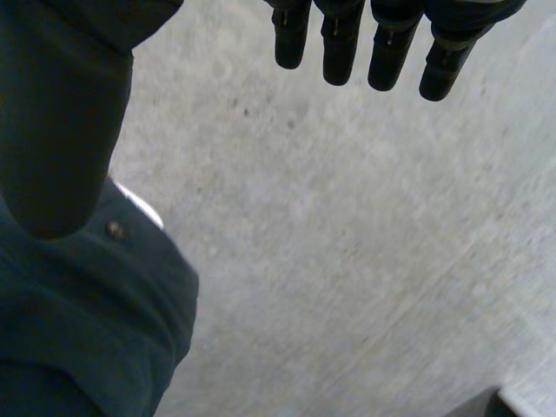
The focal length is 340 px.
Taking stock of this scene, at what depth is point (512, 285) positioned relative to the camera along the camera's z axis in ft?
2.595

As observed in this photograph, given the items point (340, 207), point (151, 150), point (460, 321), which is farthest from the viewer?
point (460, 321)

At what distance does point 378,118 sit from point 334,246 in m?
0.243

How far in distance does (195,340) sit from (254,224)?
0.864ft

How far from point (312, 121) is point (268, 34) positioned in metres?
0.144

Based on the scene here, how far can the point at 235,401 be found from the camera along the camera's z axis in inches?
28.97

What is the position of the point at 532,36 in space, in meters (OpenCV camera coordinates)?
(0.444, -0.292, 0.584)

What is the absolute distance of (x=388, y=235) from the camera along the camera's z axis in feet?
2.183

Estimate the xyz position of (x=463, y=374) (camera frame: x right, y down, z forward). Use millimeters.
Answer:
(484, 435, 871)

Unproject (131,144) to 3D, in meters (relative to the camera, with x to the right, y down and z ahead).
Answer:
(-0.213, -0.091, 0.506)

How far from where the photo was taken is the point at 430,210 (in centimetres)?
66.6

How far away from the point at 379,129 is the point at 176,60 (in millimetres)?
341

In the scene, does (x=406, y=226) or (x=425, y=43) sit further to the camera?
(x=406, y=226)

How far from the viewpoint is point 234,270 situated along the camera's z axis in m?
0.618

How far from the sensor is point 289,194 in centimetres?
58.9

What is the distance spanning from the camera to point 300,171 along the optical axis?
1.900ft

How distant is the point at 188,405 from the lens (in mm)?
710

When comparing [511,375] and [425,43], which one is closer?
[425,43]

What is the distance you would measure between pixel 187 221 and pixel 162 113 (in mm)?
176

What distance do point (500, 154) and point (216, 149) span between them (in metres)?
0.540

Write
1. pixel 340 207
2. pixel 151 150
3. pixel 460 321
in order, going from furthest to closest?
pixel 460 321 → pixel 340 207 → pixel 151 150

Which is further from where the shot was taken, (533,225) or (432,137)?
(533,225)

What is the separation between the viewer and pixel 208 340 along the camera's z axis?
662 mm
